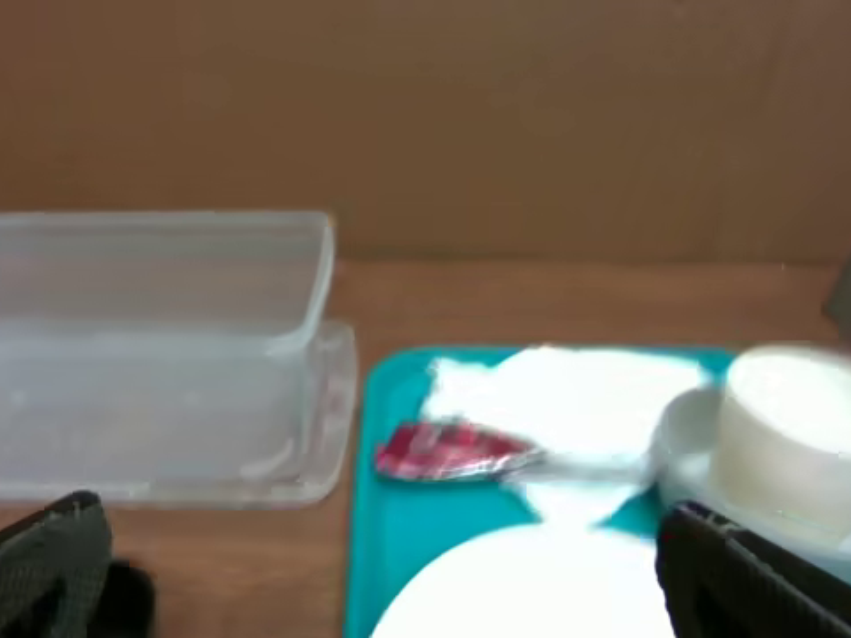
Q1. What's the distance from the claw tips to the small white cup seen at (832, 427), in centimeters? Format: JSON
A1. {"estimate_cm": 24.7}

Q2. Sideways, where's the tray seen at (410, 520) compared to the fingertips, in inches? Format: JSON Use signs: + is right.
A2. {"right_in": 0.5}

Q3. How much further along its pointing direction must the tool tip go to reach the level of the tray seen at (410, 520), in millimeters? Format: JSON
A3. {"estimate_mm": 156}

